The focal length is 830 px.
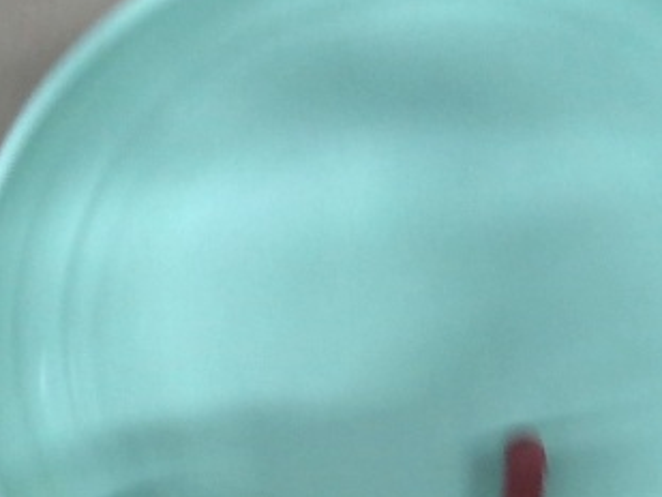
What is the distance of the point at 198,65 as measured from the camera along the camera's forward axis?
0.524 ft

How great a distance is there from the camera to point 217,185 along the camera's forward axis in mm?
172

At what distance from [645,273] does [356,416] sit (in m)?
0.07

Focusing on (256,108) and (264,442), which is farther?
(264,442)

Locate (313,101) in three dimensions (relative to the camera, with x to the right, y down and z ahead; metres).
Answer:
(-0.003, -0.028, 0.164)

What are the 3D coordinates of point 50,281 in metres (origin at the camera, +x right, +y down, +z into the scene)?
(-0.057, 0.007, 0.174)

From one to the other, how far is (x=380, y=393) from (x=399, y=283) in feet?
0.09

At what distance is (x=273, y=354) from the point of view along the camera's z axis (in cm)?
18.3

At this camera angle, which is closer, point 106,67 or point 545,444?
point 106,67

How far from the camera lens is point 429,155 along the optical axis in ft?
0.55

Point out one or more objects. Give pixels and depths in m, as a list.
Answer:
- green plate [226, 243]: 0.176 m

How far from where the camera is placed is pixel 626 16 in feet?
0.48

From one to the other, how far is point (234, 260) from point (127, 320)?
2.7cm

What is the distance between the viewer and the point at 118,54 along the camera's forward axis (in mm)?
152

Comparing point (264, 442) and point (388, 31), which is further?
point (264, 442)

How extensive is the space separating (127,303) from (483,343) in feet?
0.25

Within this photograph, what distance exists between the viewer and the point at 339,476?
0.19 m

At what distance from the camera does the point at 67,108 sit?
0.15 m
